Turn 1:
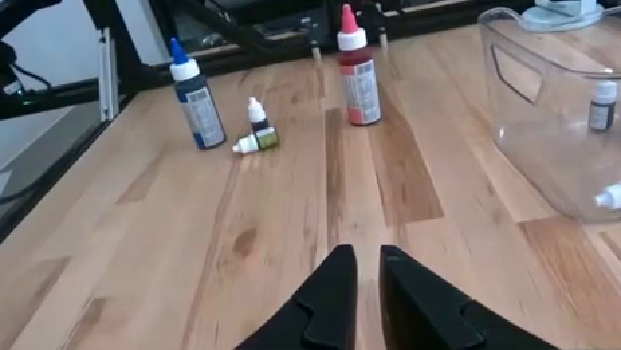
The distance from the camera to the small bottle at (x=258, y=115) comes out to 18.6 inches.
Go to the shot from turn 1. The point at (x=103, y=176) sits 19.8 inches from the camera.
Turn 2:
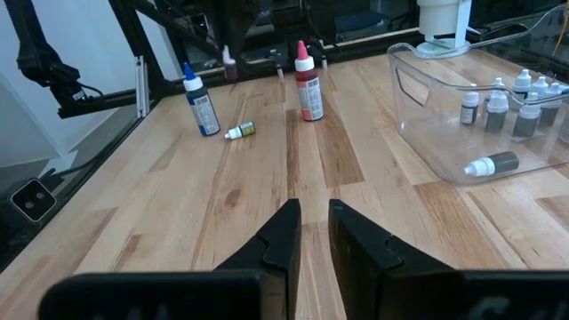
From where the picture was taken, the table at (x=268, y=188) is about 13.5 inches away.
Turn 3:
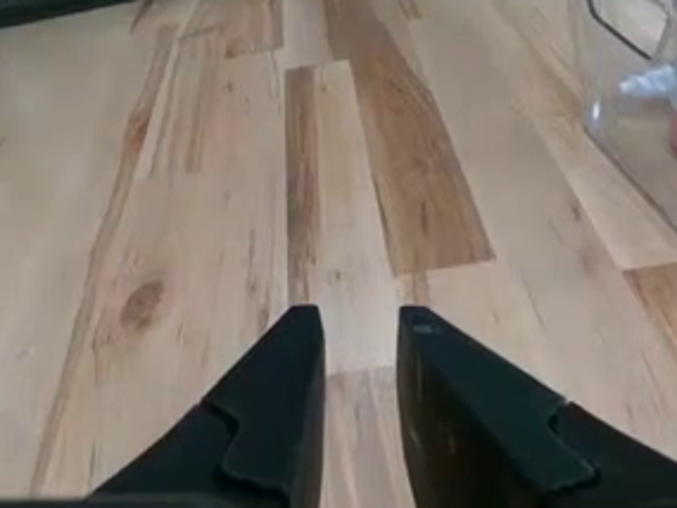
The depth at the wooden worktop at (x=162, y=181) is 16.6 inches.
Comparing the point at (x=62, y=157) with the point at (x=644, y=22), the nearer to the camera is the point at (x=644, y=22).
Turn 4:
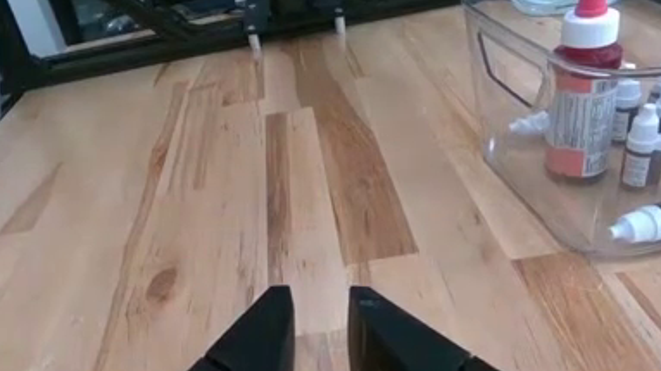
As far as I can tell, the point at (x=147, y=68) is 27.9 inches from the camera.
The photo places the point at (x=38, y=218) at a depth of 16.5 inches.
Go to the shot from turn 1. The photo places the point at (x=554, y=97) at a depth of 10.4 inches.
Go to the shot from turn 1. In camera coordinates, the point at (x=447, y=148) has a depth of 15.4 inches.
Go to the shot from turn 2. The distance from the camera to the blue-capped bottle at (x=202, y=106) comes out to 18.4 inches.
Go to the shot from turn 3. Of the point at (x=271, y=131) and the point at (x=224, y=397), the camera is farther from the point at (x=271, y=131).
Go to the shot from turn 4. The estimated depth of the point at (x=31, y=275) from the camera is 13.9 inches.
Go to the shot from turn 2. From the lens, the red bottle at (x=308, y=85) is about 17.1 inches away.
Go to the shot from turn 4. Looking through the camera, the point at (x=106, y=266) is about 13.8 inches away.
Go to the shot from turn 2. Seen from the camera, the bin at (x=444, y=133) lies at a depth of 11.8 inches.
